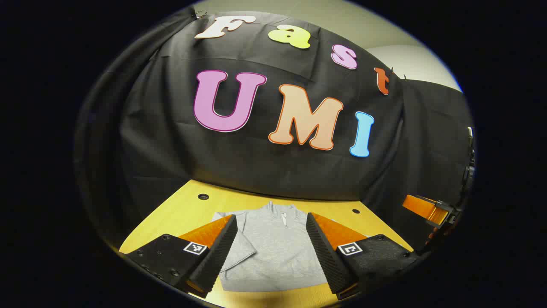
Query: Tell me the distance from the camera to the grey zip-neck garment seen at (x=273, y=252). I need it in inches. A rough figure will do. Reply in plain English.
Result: It's about 13 in away.
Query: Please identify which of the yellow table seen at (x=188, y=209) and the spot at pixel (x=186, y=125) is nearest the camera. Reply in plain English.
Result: The yellow table seen at (x=188, y=209).
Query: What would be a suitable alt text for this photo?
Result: A gripper's two fingers reach toward a grey garment on a table, with colourful letters on a black cloth behind.
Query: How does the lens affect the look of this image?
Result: It gives a curved, fisheye view with black areas around the edges.
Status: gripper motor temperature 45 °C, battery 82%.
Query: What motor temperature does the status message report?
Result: The gripper motor temperature is 45 °C.
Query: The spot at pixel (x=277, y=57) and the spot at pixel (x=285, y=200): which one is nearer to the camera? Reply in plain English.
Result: The spot at pixel (x=277, y=57) is the nearer one.
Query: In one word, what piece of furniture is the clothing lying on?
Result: Table
